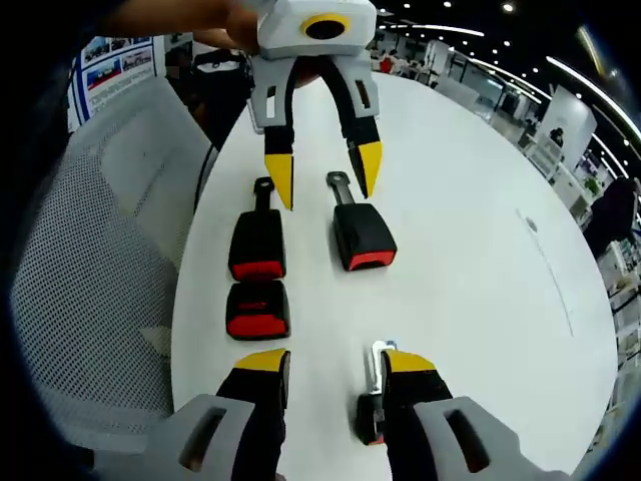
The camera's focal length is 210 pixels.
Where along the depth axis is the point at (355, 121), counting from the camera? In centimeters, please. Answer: About 14.9 centimeters.
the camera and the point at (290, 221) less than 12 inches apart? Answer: Yes.
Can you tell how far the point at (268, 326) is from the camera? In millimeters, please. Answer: About 151 millimeters.
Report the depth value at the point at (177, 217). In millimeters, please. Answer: About 242 millimeters.
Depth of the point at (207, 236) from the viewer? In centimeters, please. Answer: About 22.1 centimeters.
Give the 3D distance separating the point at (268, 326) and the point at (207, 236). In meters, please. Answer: About 0.139 meters.
